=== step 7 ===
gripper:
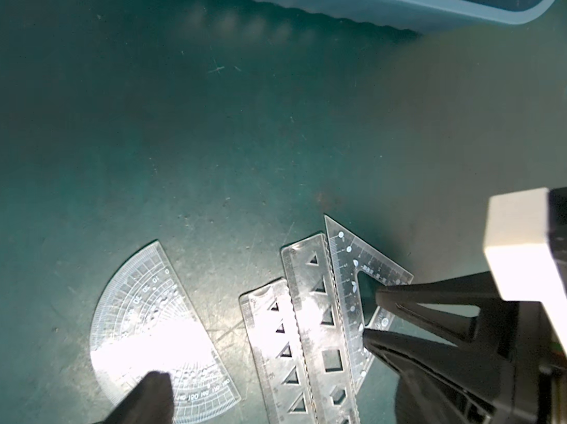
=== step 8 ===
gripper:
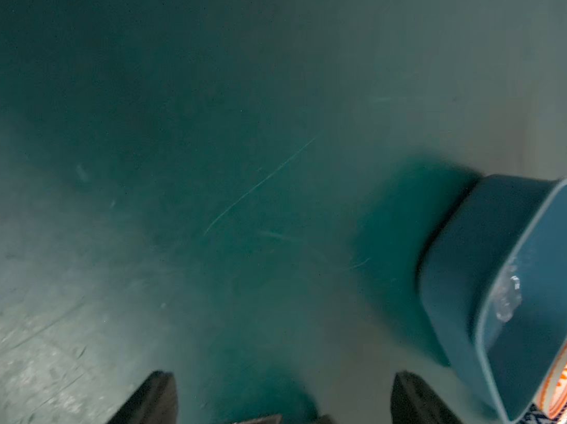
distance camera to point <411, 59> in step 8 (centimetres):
23
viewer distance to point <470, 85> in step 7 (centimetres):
25
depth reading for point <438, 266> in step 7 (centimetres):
26
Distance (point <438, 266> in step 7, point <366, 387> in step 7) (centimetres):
10
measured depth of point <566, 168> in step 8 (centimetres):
44
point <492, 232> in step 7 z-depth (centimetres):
13
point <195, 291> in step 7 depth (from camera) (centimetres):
19
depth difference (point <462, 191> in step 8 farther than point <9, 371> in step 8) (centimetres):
17
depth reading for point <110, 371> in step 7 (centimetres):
18
